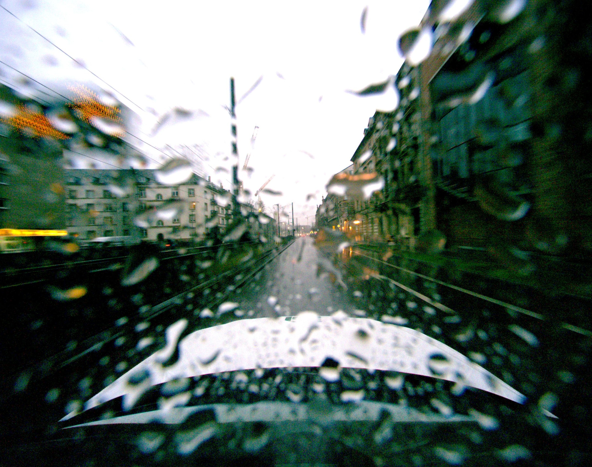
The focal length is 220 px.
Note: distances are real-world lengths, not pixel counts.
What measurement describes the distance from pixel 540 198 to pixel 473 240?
5.75 meters

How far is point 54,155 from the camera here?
346 centimetres

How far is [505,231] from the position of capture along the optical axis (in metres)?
12.4

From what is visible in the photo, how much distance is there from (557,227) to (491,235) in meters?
4.54

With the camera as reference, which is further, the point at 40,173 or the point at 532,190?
the point at 40,173

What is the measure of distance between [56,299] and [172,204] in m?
59.5

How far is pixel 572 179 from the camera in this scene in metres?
8.84

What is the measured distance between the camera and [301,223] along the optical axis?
6046cm

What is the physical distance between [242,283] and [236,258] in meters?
1.78

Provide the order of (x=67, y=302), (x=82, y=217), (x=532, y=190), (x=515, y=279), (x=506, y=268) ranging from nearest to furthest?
(x=67, y=302) → (x=515, y=279) → (x=506, y=268) → (x=532, y=190) → (x=82, y=217)

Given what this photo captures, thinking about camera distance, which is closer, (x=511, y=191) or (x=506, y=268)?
(x=506, y=268)

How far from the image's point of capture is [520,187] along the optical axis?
1017 cm

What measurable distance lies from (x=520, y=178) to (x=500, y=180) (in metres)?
0.95

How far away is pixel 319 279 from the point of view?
745cm

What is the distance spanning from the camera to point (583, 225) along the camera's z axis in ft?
28.9

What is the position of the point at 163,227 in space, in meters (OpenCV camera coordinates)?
(-33.00, -1.01, 53.42)

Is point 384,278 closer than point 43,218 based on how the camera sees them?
Yes

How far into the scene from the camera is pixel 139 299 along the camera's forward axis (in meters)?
3.29

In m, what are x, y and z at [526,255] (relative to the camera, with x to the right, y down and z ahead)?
(10.83, 1.12, 10.61)

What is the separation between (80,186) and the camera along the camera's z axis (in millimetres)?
51225

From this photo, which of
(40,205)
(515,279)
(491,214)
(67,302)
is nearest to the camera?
(67,302)

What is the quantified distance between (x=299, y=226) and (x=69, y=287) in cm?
5812

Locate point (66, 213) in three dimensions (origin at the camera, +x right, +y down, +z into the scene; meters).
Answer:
(-33.03, -2.67, 31.27)
